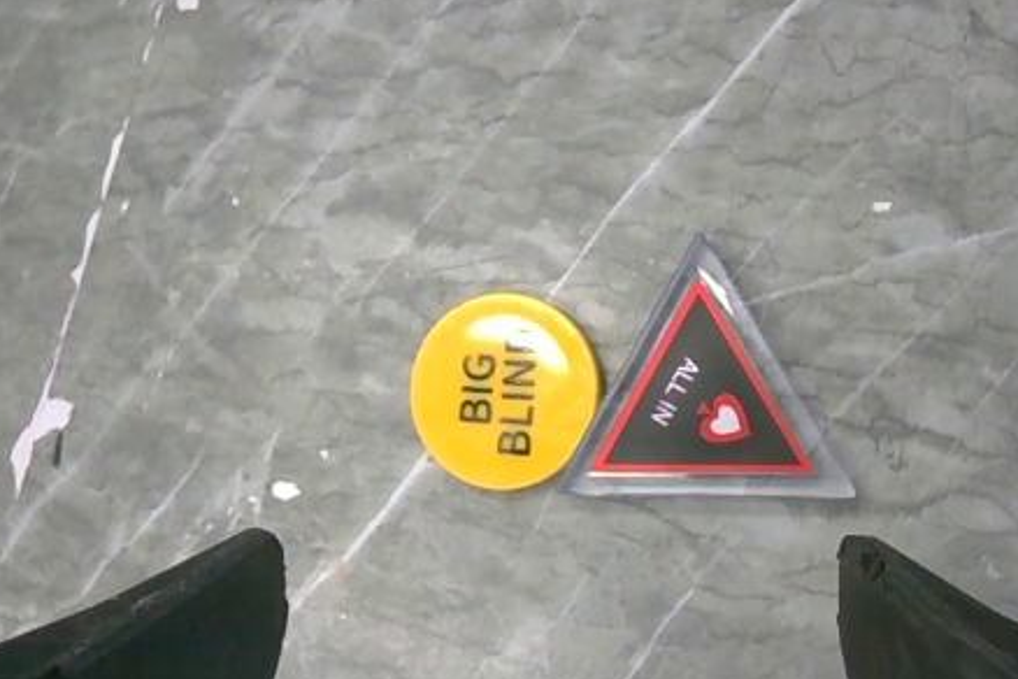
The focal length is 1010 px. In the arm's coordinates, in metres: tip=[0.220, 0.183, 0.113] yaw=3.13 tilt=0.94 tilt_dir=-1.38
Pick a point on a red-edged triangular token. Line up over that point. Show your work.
Red-edged triangular token: pixel (703, 431)
Going straight down, the gripper lands at: (685, 519)
Offset right in the image: about 0.006 m
Offset up in the image: about 0.021 m
Image right, in the arm's axes = (cos(yaw), sin(yaw)) = (cos(3.13), sin(3.13)) = (-1.000, 0.012)
Image up, in the arm's axes = (-sin(yaw), cos(yaw)) = (-0.012, -1.000)
Move = offset right * image right + offset up * image up = 0.006 * (-1.000, 0.012) + 0.021 * (-0.012, -1.000) = (-0.006, -0.021) m
Goal = tip + move = (0.220, 0.183) + (-0.006, -0.021) = (0.214, 0.162) m
Distance to move = sqrt((-0.006)^2 + (-0.021)^2) = 0.022 m
Lined up before moving (within 0.02 m)? 0.022 >= 0.02, so no
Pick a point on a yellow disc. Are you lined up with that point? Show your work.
Yellow disc: pixel (505, 368)
Going straight down, the gripper lands at: (685, 519)
Offset right in the image: about -0.044 m
Offset up in the image: about 0.037 m
Image right, in the arm's axes = (cos(yaw), sin(yaw)) = (cos(3.13), sin(3.13)) = (-1.000, 0.012)
Image up, in the arm's axes = (-sin(yaw), cos(yaw)) = (-0.012, -1.000)
Move = offset right * image right + offset up * image up = -0.044 * (-1.000, 0.012) + 0.037 * (-0.012, -1.000) = (0.044, -0.038) m
Goal = tip + move = (0.220, 0.183) + (0.044, -0.038) = (0.264, 0.145) m
Distance to move = sqrt(0.044^2 + (-0.038)^2) = 0.058 m
Lined up (within 0.02 m)? 0.058 >= 0.02, so no
